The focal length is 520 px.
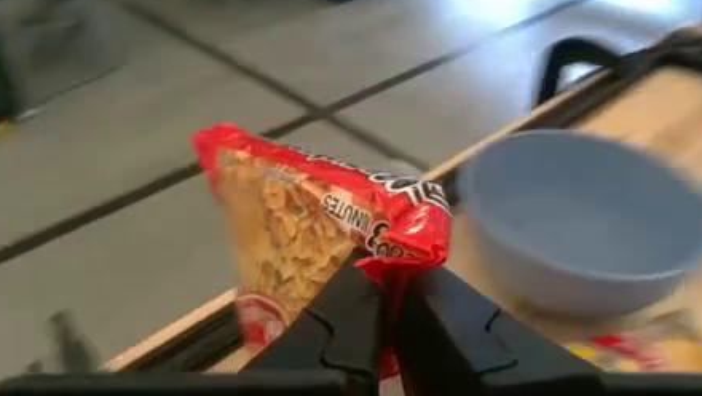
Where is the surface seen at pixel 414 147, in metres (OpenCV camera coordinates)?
(0.251, -0.201, 2.062)

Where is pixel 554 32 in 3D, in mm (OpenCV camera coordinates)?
(1198, -973, 3016)

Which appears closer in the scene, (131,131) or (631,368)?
(631,368)

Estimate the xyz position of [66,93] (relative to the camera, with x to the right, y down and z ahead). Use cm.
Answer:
(-145.5, -53.5, 259.2)

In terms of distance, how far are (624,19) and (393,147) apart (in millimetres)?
1980

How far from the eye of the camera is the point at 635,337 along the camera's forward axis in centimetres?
26.9

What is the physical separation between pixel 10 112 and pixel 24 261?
1.068 meters

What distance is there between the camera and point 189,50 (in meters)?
2.987

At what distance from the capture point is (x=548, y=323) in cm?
33.7

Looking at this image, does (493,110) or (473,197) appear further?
(493,110)

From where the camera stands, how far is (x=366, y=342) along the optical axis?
0.067 metres

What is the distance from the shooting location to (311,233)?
11.3 cm

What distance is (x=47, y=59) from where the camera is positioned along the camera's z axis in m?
2.915

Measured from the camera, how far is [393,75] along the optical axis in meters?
2.612

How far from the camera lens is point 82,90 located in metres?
2.621

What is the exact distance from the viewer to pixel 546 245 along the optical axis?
0.383 m

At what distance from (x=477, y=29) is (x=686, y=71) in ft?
8.595

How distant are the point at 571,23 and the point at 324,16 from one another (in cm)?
153.1

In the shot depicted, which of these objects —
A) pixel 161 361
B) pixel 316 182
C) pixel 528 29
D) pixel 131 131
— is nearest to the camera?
pixel 316 182

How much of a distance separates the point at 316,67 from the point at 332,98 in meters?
0.366

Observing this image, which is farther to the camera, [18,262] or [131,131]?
[131,131]

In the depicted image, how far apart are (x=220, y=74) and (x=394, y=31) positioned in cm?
109.6

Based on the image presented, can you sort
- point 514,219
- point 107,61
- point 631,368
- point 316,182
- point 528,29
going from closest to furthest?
point 316,182
point 631,368
point 514,219
point 107,61
point 528,29
